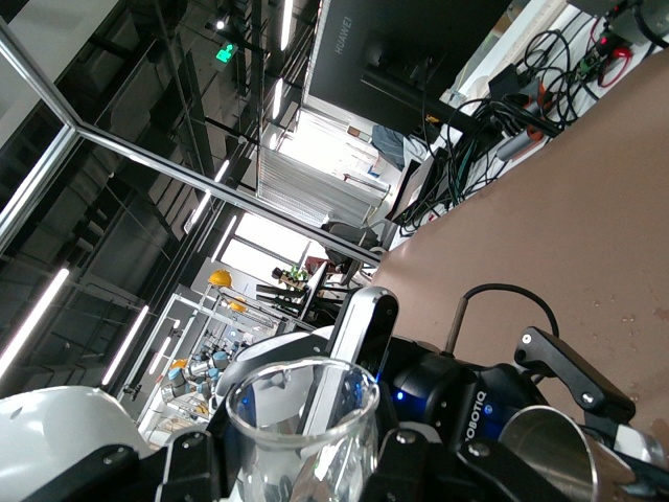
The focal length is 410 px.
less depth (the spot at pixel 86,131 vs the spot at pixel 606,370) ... the spot at pixel 606,370
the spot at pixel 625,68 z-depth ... 525 mm
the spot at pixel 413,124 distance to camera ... 1116 mm
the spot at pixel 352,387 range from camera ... 147 mm
